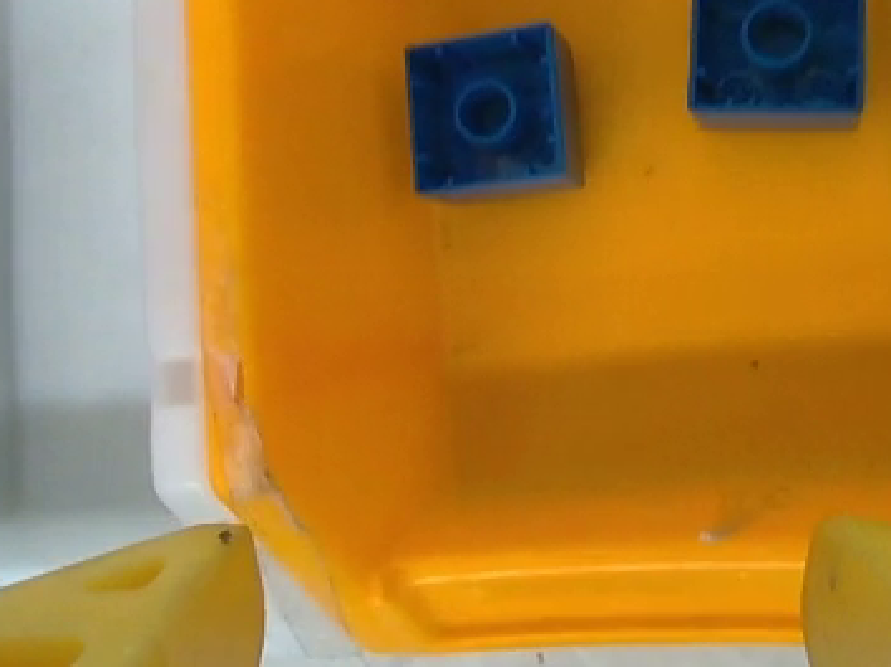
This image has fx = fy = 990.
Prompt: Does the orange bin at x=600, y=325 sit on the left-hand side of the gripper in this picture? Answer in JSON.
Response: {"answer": false}

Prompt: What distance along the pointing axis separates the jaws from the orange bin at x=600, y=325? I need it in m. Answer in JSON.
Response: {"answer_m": 0.112}

